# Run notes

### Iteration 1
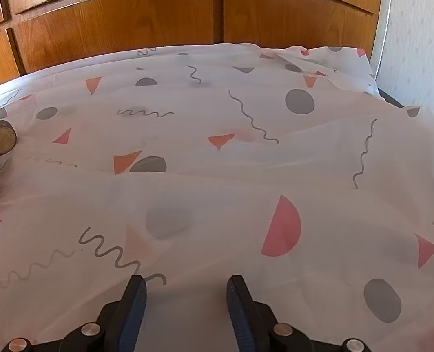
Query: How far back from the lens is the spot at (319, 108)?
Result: 0.233 metres
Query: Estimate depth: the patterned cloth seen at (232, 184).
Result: 0.175 metres
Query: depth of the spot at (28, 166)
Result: 0.193 metres

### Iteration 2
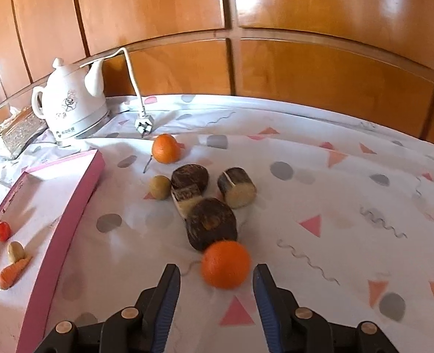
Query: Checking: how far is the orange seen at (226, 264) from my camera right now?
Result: 0.156 metres
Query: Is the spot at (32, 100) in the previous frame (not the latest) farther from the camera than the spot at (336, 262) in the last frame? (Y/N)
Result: Y
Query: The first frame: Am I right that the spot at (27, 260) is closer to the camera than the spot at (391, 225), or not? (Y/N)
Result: Y

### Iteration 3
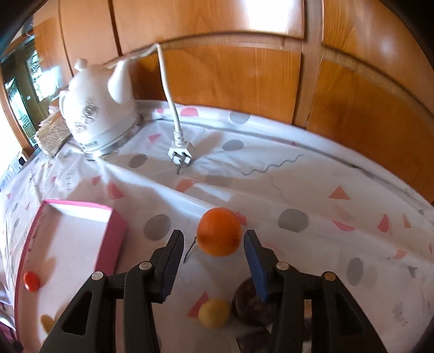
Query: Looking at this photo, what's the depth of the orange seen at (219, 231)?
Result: 0.121 metres
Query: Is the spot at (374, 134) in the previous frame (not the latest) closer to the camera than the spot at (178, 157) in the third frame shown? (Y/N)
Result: N
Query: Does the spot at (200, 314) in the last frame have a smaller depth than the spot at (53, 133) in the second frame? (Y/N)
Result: Y

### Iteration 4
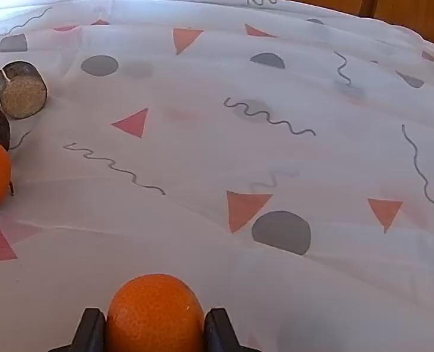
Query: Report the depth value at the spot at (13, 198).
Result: 0.174 metres

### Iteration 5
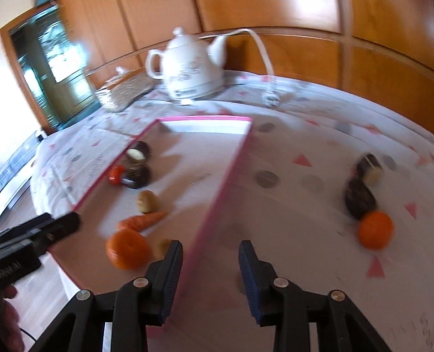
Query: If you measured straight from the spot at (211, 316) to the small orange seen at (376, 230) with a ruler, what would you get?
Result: 0.170 metres
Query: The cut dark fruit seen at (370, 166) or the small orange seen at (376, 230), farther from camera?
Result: The cut dark fruit
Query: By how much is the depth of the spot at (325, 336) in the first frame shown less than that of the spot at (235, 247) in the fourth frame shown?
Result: 0.069 metres
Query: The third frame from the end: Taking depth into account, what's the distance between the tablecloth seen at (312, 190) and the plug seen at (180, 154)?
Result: 0.170 metres
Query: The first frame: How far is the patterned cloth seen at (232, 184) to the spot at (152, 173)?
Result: 0.061 metres
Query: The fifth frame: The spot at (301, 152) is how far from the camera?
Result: 0.258 metres
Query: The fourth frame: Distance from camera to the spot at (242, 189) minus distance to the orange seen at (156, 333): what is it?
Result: 0.098 metres
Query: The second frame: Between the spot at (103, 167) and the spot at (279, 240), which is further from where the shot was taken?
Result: The spot at (103, 167)
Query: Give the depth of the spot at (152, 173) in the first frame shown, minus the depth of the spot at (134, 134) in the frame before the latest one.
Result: -0.038 metres
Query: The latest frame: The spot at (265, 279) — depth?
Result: 0.077 metres
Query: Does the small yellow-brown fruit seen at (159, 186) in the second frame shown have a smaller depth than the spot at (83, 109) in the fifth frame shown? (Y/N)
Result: Y
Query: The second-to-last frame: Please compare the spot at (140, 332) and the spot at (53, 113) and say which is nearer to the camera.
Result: The spot at (140, 332)
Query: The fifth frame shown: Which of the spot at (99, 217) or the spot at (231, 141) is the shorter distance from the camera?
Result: The spot at (99, 217)
